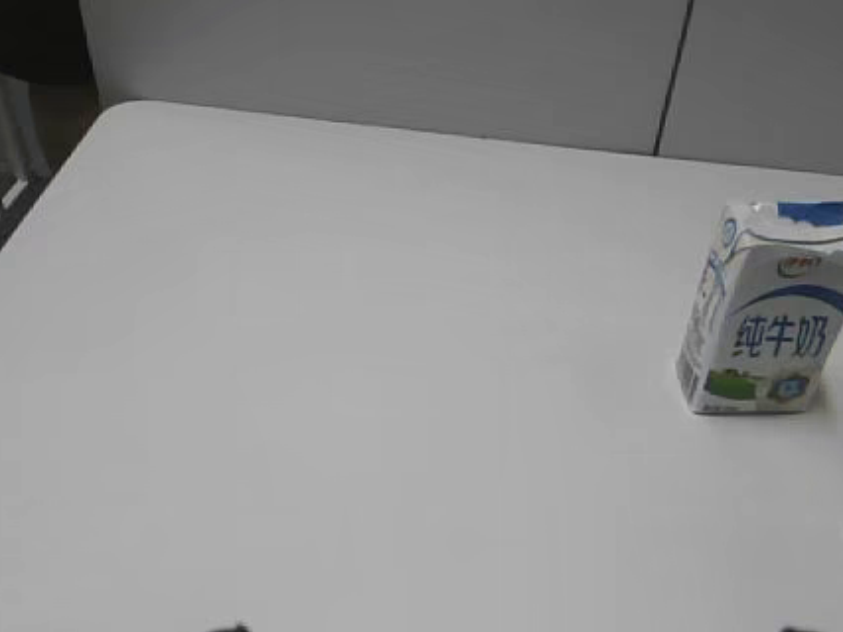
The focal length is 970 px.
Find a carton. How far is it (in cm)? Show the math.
Position in the image: (786, 265)
Opposite edges: (737, 411), (805, 204)
Apparent span = sqrt((805 - 737)^2 + (411 - 204)^2) = 218 px
True span: about 11.1 cm
Distance from the camera = focal length * true span / apparent span = 970 * 11.1 / 218 = 49.4 cm
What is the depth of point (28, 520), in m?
0.44
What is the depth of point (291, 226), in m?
0.61
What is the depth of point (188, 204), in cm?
61.8
